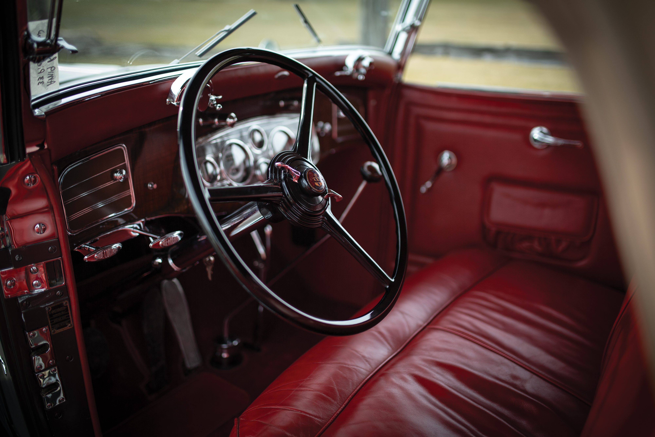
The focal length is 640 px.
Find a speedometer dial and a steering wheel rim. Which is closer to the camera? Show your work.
Speedometer dial: pixel (236, 161), depth ~ 115.3 cm
Steering wheel rim: pixel (284, 187), depth ~ 88.6 cm
Compare the depths: 88.6 < 115.3
Closer to the camera: steering wheel rim
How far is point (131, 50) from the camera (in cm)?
107.2
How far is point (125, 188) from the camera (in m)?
0.984
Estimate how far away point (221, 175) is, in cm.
112.0
